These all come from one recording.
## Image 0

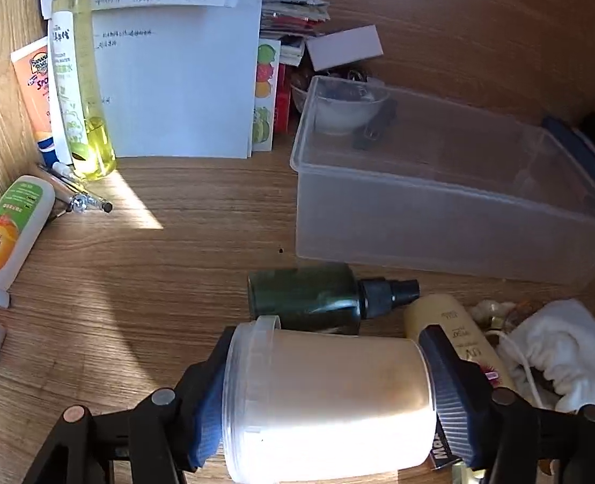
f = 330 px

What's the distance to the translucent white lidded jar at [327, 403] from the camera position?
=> About 3.2 in
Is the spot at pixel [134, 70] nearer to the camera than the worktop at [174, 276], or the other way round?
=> The worktop at [174, 276]
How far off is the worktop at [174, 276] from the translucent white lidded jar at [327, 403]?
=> About 5.9 in
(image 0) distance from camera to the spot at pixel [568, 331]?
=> About 5.2 in
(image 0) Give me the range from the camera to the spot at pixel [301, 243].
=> About 8.2 in
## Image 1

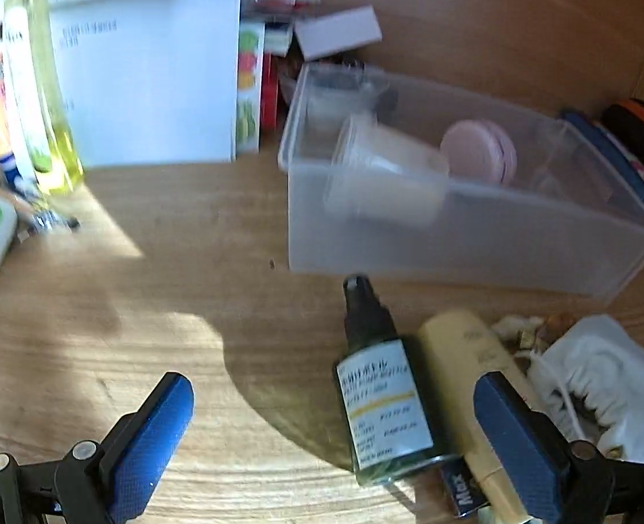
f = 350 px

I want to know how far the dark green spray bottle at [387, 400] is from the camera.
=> About 4.4 in
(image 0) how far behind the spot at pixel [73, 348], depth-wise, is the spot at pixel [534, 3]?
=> About 4.2 in
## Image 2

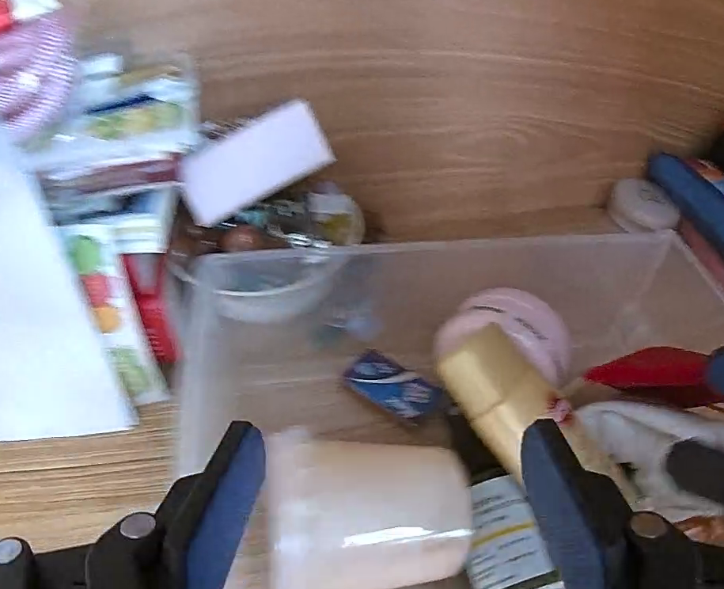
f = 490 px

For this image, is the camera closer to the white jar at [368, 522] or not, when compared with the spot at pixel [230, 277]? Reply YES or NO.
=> YES
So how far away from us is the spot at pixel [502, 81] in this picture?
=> About 11.8 in
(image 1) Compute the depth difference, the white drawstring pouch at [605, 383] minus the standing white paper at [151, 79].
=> About -3.9 in
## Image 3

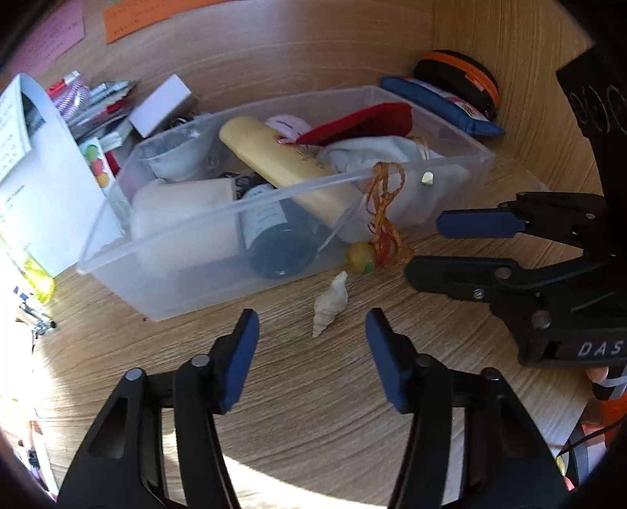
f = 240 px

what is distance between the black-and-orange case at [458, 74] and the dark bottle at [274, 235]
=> About 14.6 in
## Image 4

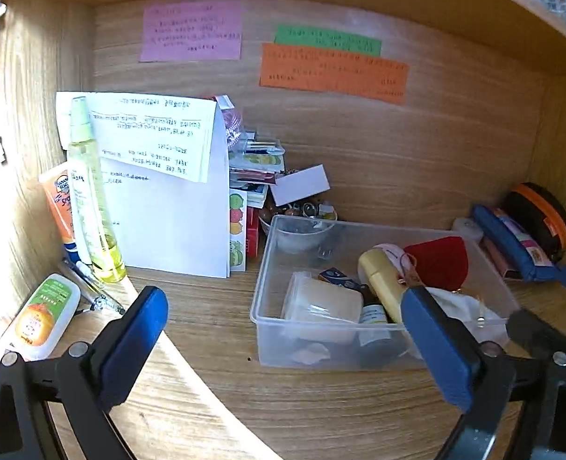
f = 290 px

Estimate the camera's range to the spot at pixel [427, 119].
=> About 15.0 in
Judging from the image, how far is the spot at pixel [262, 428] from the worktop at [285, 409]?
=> About 1.1 in
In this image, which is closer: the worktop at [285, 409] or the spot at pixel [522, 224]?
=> The worktop at [285, 409]
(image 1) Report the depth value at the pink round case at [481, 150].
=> About 9.3 in
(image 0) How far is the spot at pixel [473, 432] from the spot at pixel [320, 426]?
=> About 1.6 in
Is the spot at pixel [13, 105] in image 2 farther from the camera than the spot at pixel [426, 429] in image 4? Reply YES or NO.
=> NO
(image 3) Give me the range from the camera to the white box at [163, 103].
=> About 7.1 in
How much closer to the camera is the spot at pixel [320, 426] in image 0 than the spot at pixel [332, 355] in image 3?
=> 1.9 in
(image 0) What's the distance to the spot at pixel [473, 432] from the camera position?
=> About 2.3 in
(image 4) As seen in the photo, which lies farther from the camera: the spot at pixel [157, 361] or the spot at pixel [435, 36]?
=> The spot at pixel [435, 36]
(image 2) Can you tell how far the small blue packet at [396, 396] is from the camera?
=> About 9.3 in
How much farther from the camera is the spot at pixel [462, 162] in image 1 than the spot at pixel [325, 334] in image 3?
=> 4.5 in
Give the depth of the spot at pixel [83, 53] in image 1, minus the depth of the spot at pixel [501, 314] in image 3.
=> 4.7 in
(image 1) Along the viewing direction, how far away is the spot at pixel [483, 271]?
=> About 7.8 in
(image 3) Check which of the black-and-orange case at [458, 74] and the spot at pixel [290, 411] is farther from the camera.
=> The black-and-orange case at [458, 74]
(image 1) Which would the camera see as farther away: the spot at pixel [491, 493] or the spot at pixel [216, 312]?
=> The spot at pixel [216, 312]
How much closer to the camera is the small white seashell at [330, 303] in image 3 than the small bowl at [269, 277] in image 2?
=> 3.5 in
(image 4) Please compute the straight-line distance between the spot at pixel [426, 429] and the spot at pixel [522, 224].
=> About 15.2 in
